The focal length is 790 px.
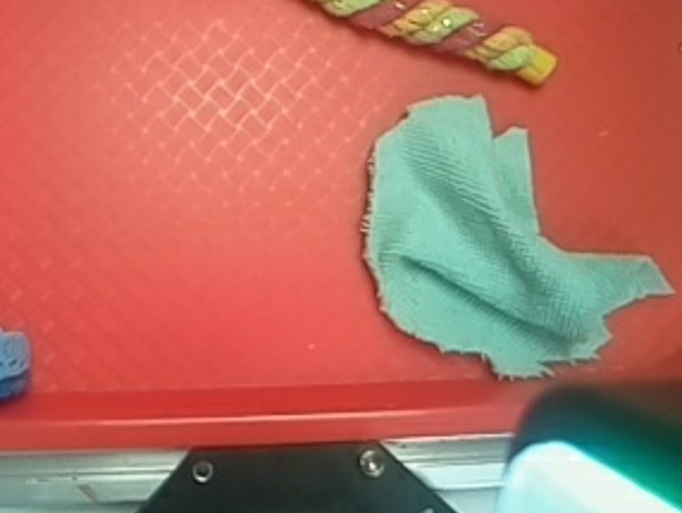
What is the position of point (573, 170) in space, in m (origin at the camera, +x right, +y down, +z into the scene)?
(0.089, -0.033, 0.311)

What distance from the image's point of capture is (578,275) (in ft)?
0.98

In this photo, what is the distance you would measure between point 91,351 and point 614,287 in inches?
7.64

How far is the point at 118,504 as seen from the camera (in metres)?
0.28

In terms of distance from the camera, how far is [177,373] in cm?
28.2

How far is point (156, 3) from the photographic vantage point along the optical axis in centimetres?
28.7

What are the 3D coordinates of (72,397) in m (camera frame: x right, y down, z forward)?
(-0.095, 0.051, 0.274)

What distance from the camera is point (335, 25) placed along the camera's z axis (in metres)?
0.30

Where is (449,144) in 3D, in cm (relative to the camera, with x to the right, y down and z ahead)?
(4.0, -4.1, 29.6)

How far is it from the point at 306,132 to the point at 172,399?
109mm

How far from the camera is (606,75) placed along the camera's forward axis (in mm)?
315

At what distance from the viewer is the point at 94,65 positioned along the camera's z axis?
0.925ft

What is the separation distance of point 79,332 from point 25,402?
1.21 inches

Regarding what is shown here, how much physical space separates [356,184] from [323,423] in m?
0.09

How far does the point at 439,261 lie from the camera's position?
0.966 ft

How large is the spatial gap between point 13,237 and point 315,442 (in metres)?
0.13

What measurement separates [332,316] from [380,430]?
0.04 metres

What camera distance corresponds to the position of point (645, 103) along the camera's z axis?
0.32 metres
